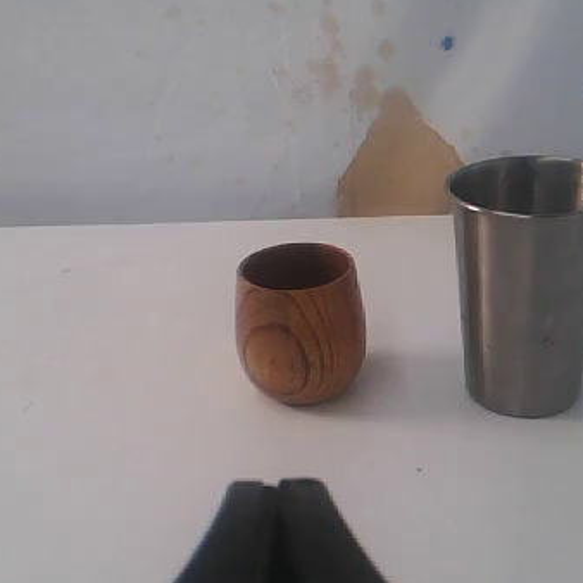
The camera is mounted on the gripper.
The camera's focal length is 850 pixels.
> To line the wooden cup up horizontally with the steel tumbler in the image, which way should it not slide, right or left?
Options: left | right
left
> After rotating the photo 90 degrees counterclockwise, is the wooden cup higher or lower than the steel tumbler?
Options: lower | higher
lower
